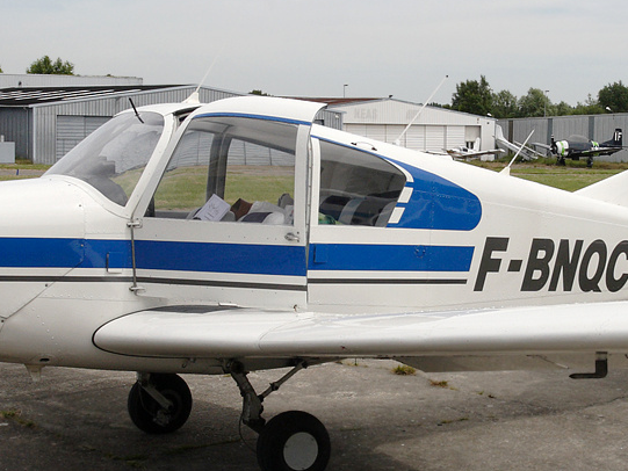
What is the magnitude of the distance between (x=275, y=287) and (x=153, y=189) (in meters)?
0.86

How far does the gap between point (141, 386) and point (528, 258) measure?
2647mm

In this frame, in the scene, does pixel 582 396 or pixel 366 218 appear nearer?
pixel 366 218

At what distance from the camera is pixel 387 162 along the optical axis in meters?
6.48

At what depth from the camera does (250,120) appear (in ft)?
20.8

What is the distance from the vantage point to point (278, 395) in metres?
8.22

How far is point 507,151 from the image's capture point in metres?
67.7

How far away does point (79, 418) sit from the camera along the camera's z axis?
7.66 meters

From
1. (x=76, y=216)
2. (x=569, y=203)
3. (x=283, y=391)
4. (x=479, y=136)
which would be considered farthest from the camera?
(x=479, y=136)

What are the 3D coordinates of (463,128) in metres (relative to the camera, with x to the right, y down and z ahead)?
(10.73, -7.69, 76.98)

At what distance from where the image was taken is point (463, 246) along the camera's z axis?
661 centimetres

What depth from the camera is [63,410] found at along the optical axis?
7.90 metres

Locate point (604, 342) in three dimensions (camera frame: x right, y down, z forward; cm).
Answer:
(111, 41, 402)

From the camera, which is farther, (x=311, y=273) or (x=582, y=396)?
(x=582, y=396)

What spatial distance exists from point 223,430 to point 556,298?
7.86 ft

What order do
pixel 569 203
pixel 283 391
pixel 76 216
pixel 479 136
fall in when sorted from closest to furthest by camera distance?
pixel 76 216 < pixel 569 203 < pixel 283 391 < pixel 479 136

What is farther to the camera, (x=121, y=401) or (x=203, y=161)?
(x=121, y=401)

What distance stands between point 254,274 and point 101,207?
0.90 m

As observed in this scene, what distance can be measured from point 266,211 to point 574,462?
2.40 m

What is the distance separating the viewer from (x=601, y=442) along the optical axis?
6.86 m

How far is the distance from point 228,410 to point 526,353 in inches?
152

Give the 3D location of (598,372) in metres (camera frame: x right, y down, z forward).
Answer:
(1.27, 0.61, 4.72)

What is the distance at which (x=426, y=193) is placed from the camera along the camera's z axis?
6.52 m
